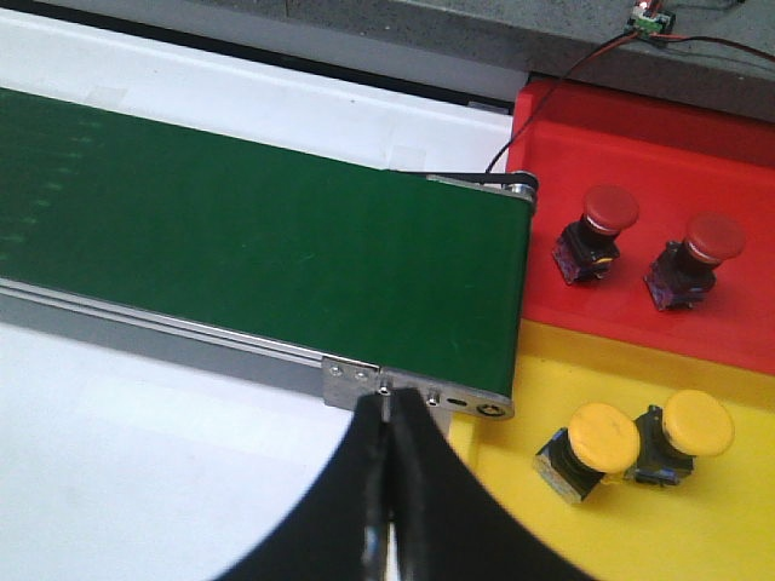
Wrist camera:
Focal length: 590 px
**Question:** If this photo were rotated 180 degrees, which would then sit nearer the bottom edge, the red button seen at (609, 205) or the yellow button seen at (698, 426)?
**Answer:** the red button

**Question:** If this photo were rotated 180 degrees, would the yellow button seen at (698, 426) end up right of centre?
**Answer:** no

**Question:** Working up from the photo's lower edge, would the red button seen at (609, 205) be met sooner than the yellow button seen at (698, 426)?
**Answer:** no

